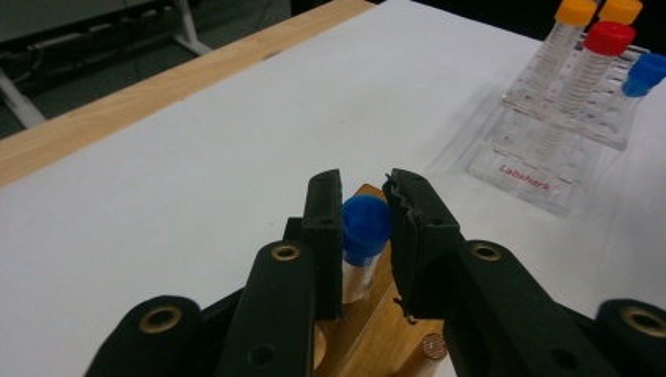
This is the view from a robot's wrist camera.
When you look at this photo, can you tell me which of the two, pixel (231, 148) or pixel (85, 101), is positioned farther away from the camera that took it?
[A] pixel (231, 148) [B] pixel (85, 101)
B
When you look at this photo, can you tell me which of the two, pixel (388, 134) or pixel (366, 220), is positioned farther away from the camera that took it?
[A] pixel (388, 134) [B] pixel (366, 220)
A
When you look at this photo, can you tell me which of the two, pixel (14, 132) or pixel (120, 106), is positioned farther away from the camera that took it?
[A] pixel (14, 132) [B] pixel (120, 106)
A
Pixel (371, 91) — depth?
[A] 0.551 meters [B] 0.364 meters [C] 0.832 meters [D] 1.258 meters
B
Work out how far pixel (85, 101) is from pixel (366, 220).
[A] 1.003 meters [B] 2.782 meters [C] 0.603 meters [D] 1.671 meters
D
